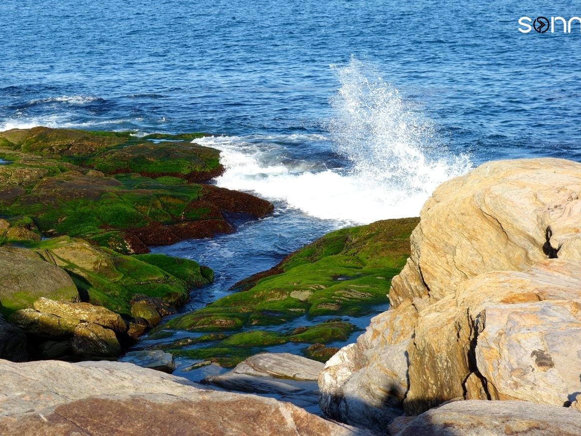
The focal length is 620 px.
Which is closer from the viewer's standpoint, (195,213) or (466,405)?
(466,405)

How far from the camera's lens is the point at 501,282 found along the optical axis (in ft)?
26.2

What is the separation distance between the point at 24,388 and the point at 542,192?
7573 millimetres

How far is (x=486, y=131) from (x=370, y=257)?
23.7 meters

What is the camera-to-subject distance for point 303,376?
40.7ft

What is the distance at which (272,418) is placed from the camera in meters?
6.61

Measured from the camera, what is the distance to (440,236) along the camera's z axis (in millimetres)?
10674

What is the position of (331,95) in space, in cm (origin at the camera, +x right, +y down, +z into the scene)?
(344, -1034, 5241)

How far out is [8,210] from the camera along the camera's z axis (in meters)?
25.8

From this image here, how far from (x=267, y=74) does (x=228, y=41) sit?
17.4 m

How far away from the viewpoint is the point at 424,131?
41.0m

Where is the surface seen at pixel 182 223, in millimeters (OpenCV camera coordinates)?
(-4625, 255, 26618)

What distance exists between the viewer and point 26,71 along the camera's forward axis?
216ft

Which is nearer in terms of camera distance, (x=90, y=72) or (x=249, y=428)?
(x=249, y=428)

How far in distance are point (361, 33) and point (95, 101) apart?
36.8 metres

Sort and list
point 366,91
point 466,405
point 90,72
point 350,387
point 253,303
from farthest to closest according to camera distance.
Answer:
point 90,72 > point 366,91 > point 253,303 > point 350,387 > point 466,405

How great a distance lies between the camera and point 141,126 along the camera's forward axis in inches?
1753

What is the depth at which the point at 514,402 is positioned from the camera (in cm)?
615

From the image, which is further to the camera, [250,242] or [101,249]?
[250,242]

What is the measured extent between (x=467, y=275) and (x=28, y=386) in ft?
22.7

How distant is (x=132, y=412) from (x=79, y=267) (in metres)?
13.8

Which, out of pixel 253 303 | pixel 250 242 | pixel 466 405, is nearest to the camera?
pixel 466 405

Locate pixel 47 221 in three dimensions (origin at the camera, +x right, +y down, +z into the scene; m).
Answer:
(-9.75, 0.16, 25.07)
